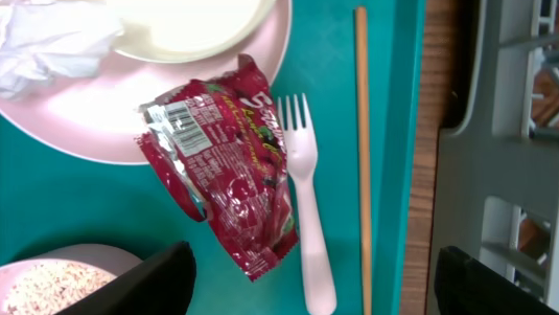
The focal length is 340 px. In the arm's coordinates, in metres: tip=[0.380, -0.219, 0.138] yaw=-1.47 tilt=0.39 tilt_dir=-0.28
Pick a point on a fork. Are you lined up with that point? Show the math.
Fork: at (300, 137)
Where the gripper would land: (288, 184)
Gap right in the image ≈ 0.009 m
Gap up in the image ≈ 0.023 m
Image right, in the arm's axes = (cos(yaw), sin(yaw)) = (cos(-1.47), sin(-1.47)) = (0.101, -0.995)
Image up, in the arm's axes = (-sin(yaw), cos(yaw)) = (0.995, 0.101)
Move = gap right · image right + gap up · image up = 0.009 · (0.101, -0.995) + 0.023 · (0.995, 0.101) = (0.024, -0.007) m
Goal = tip + move = (0.380, -0.219) + (0.024, -0.007) = (0.404, -0.226) m
Length of the move = √(0.024² + (-0.007)²) = 0.025 m
Lined up (within 0.02 m)? 0.025 ≥ 0.02, so no
